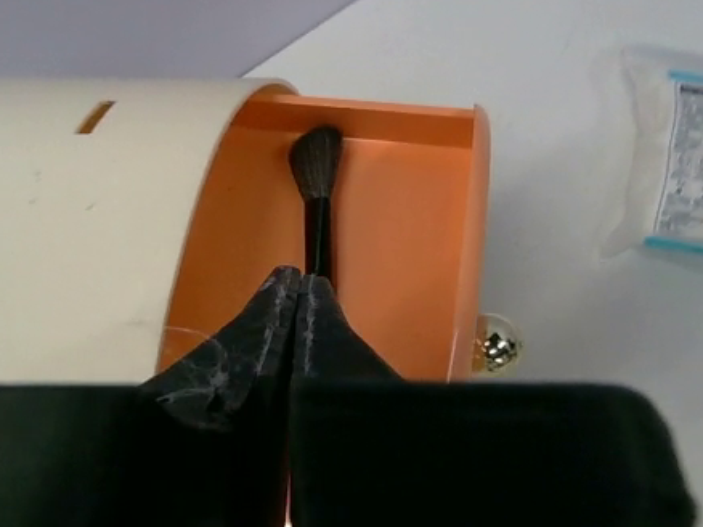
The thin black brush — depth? 27.8 centimetres
